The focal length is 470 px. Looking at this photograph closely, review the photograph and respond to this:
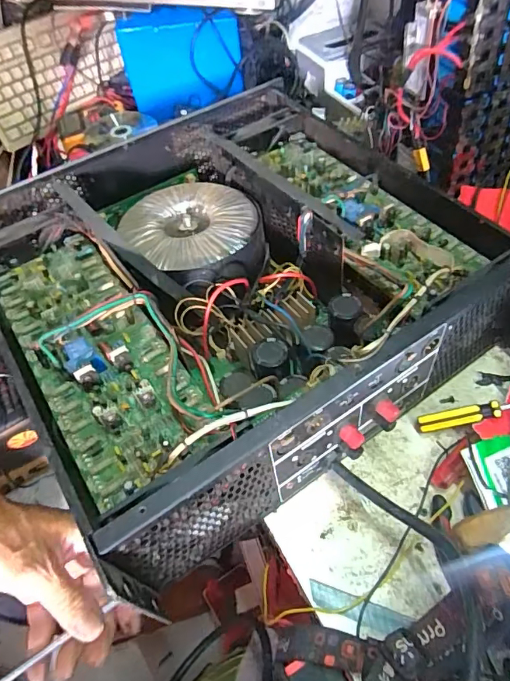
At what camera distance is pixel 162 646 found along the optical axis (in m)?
0.920

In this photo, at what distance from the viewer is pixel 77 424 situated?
0.390 meters

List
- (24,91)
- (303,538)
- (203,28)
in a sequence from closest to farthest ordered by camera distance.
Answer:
(303,538)
(203,28)
(24,91)

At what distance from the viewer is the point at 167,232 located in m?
0.536

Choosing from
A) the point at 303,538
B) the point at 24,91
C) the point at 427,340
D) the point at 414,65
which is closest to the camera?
the point at 427,340

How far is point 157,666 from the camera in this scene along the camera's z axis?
2.913 feet

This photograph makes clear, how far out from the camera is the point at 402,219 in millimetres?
500

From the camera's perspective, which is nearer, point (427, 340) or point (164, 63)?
point (427, 340)

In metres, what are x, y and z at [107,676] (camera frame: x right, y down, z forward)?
(-0.277, 0.641, 0.892)

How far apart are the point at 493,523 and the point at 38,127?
925 mm

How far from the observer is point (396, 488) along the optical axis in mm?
421

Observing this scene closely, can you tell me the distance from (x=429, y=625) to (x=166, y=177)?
0.595m

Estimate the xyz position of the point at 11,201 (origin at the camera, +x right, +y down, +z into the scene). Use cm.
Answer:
(-27.7, -15.9, 57.1)

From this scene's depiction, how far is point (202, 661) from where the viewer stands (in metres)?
0.727

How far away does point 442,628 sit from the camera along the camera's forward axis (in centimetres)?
31.6

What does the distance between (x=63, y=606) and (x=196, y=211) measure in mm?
409

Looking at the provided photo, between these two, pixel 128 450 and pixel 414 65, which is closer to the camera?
pixel 128 450

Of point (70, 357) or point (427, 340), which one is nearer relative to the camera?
point (427, 340)

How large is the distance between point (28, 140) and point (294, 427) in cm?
79.9

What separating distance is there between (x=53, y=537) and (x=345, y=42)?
0.820 meters

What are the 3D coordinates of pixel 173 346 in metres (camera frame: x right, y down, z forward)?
(-0.068, 0.006, 0.408)

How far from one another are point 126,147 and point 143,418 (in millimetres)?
369

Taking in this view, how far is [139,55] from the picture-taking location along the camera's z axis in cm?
77.9
